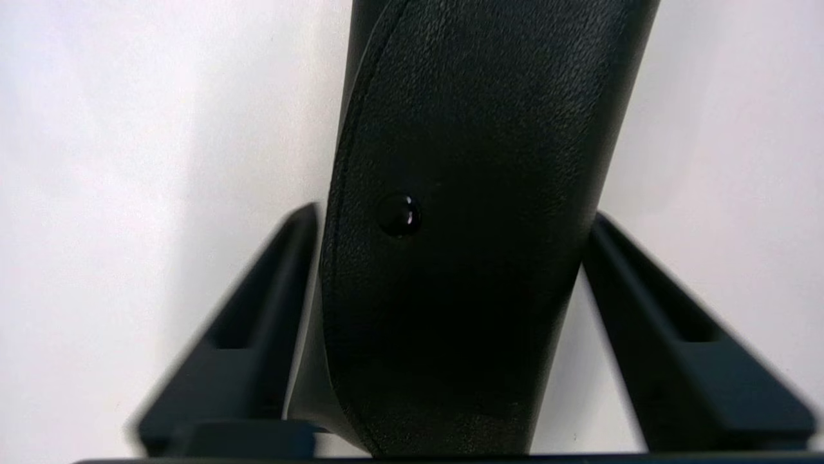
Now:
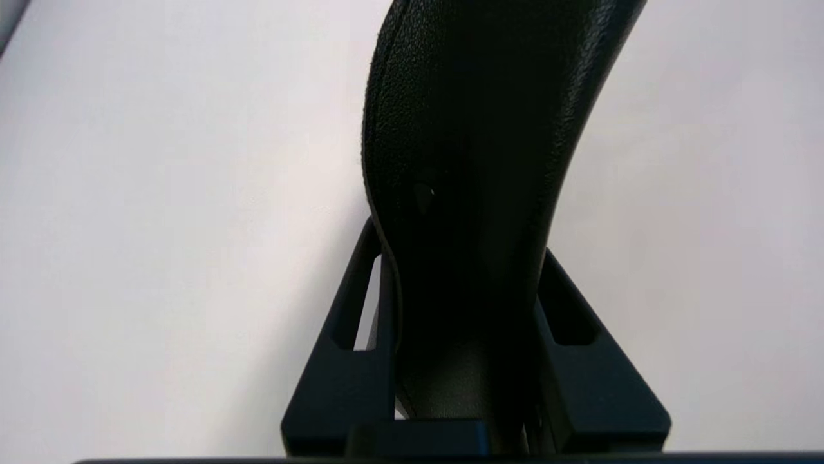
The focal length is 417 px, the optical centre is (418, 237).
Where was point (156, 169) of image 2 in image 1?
[0, 254]
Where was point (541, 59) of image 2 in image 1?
on the gripper
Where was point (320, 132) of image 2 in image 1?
[230, 102]
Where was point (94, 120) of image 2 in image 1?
out of view
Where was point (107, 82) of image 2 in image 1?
out of view
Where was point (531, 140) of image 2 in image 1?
on the gripper
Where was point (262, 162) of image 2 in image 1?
[159, 187]
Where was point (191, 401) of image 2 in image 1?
out of view
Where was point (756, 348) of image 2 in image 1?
out of view
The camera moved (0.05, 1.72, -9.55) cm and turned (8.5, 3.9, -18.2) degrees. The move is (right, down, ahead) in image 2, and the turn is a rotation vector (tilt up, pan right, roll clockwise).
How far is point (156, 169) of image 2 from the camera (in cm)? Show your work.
In image 1: (0, 254)
Lens distortion: small
Corrected for the turn = (0, 254) rotated by (-8.5, -3.9, 18.2) degrees = (-50, 173)
Parallax in x = -50 - 156 = -206 px
Pixels from centre = -50 - 418 = -468 px
Depth = (focal length * move right - pixels from centre * move ahead) / parallax = (417 * 0.05 - (-468) * (-9.55)) / (-206) = (20.85 - 4469.4) / (-206) = -4448.55 / (-206) = 21.6 cm
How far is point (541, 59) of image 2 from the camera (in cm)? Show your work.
In image 1: it moves with the camera, so can't triangulate
Estimated depth: about 6.5 cm
